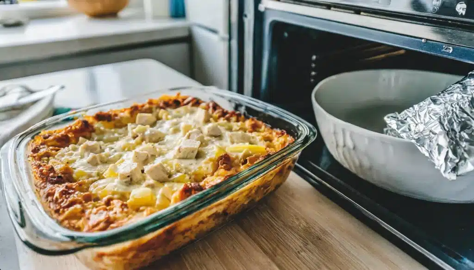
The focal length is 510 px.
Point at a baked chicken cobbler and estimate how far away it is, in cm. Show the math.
Position in the image: (142, 158)
Opposite edges: (34, 185), (284, 132)
Span in pixels = √((284 − 34)² + (185 − 132)²) = 256 px
Real span ≈ 25.0 cm
Distance = focal length × real span ÷ span in pixels = 510 × 25.0 ÷ 256 = 49.8 cm
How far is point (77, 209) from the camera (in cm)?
42.4
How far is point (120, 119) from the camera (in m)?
0.574
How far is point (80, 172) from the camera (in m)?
0.478
